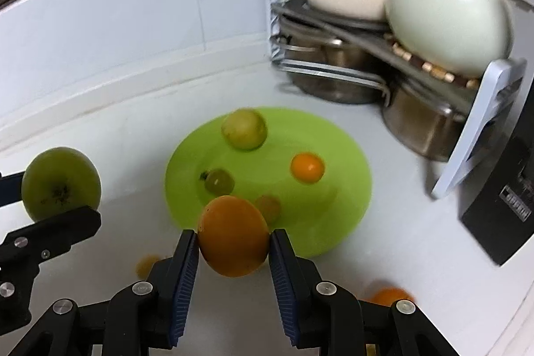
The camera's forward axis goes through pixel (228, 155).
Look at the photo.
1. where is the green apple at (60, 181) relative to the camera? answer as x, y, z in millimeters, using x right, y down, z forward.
-87, 9, 118
